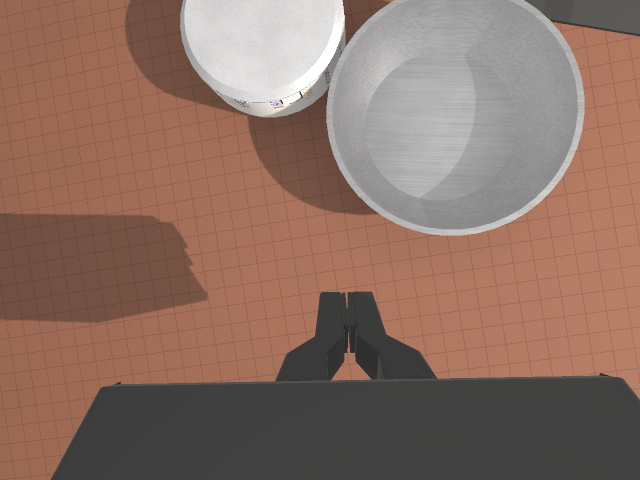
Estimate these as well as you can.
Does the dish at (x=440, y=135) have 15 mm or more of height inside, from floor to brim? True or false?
true
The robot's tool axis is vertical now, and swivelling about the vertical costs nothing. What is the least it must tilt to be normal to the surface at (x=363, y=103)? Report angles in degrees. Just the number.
50
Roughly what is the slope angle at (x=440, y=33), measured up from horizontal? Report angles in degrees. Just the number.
54
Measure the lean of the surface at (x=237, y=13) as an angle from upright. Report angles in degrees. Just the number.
90
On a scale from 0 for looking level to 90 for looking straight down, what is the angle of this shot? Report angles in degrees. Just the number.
84
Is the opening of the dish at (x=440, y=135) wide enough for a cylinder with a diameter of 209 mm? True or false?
false
